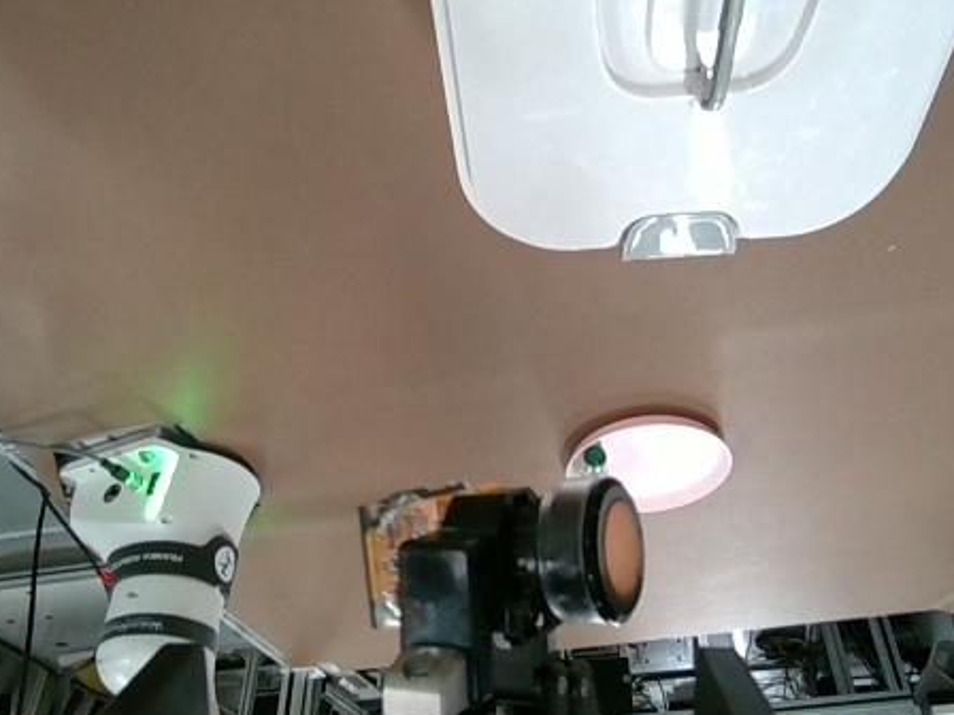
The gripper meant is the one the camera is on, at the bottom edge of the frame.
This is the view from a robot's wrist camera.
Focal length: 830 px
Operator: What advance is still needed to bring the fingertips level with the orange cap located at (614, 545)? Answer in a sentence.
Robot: The fingertips would come level with the orange cap located at (614, 545) after a forward move of 12.1 centimetres.
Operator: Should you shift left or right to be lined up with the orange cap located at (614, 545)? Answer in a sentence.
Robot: To line up with the orange cap located at (614, 545), the gripper must shift right.
